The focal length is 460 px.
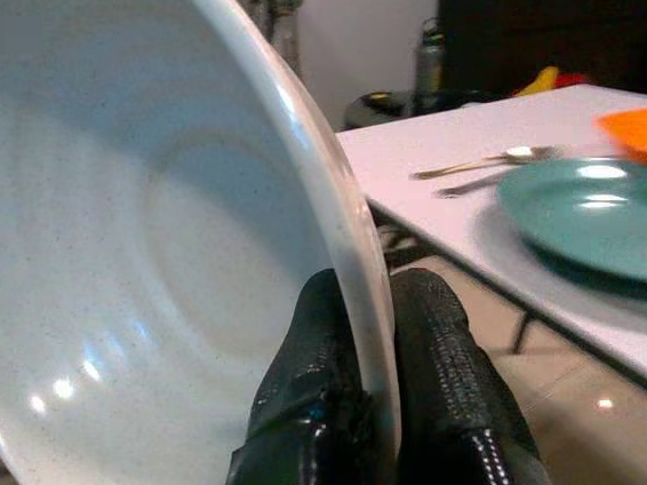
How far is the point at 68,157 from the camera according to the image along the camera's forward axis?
5.44 inches

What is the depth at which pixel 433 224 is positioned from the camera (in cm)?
44.2

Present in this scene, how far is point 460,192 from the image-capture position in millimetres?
501

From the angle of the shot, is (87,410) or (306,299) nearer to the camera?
(306,299)

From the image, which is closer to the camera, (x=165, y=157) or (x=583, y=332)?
(x=165, y=157)

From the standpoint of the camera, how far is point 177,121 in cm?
11.9

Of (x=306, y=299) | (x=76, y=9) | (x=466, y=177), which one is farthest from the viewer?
(x=466, y=177)

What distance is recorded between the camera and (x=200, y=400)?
0.146 m

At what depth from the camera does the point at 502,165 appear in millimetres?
558

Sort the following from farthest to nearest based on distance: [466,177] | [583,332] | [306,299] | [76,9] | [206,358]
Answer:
[466,177], [583,332], [206,358], [76,9], [306,299]

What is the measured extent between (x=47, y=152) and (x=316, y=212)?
0.372 feet

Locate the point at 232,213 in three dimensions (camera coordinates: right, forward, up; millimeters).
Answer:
(-24, 124, 8)

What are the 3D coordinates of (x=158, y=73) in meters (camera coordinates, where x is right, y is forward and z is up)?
(-0.039, 0.111, 0.040)

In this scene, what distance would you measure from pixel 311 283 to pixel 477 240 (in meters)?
0.359

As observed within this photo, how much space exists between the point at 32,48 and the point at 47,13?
0.013 m

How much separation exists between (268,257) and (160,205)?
4.1 cm

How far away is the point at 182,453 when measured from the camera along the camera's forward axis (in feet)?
0.474

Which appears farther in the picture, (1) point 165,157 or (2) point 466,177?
(2) point 466,177

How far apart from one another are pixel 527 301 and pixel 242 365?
26.9cm

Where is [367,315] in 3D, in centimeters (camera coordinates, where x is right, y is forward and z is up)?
(0.6, 6.2, -1.0)

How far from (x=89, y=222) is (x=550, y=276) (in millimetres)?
332

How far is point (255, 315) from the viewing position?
0.130 metres

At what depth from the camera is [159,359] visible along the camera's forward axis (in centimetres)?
15.2
